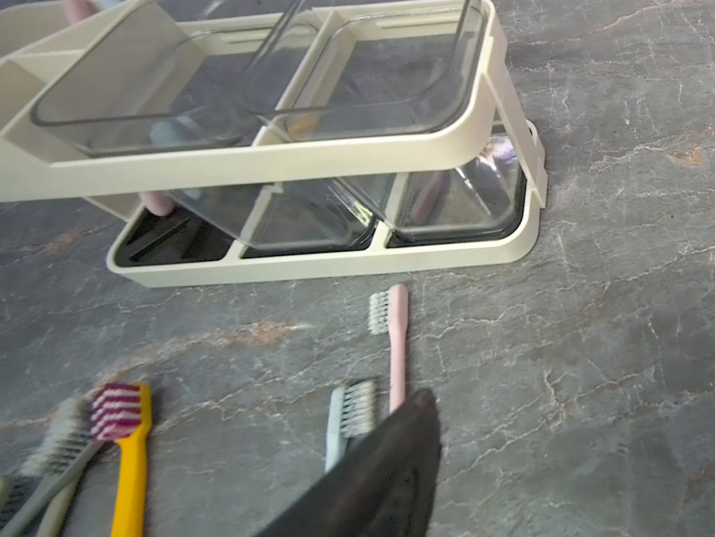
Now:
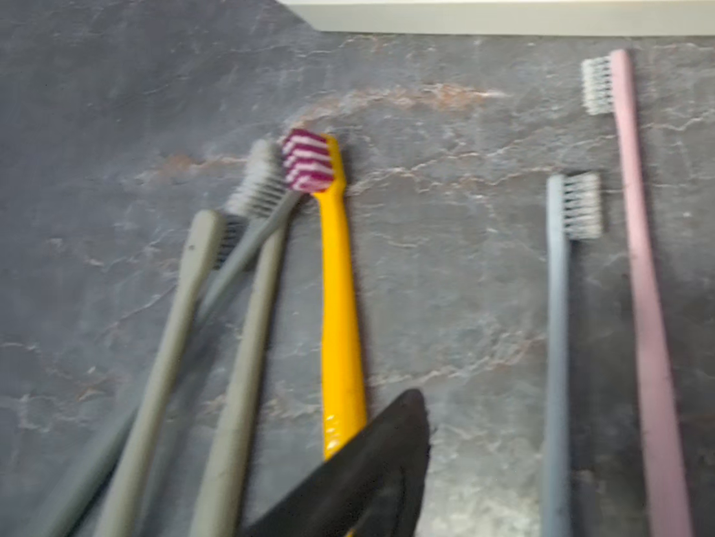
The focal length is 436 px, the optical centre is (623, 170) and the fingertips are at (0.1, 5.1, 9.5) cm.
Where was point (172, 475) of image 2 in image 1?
out of view
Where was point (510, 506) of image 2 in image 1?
out of view
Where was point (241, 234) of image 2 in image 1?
[29, 494]
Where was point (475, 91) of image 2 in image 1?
[286, 326]
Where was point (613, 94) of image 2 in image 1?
[388, 319]
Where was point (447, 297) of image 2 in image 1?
[236, 512]
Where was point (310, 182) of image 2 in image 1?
[115, 431]
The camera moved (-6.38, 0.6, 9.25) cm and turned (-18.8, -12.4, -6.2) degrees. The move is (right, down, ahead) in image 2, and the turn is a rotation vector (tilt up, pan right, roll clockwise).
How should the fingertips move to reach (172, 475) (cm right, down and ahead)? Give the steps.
Same point in image 1: out of view, so can't triangulate
Depth ~ 15.2 cm
Right of the camera ~ -15.8 cm
Down from the camera ~ 9.9 cm
Offset = (right, down, depth) - fingertips = (-15.8, 9.9, 15.2) - (0.1, 5.1, 9.5) = (-15.9, 4.8, 5.7) cm
Would closing now pinch that exact spot? no
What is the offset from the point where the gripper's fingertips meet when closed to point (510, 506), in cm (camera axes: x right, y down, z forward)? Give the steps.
Same point in image 1: out of view, so can't triangulate
Depth ~ 12.5 cm
Right of the camera ~ -3.3 cm
Down from the camera ~ 9.0 cm
Offset = (right, down, depth) - fingertips = (-3.3, 9.0, 12.5) - (0.1, 5.1, 9.5) = (-3.4, 3.9, 3.0) cm
Would closing now pinch that exact spot? no
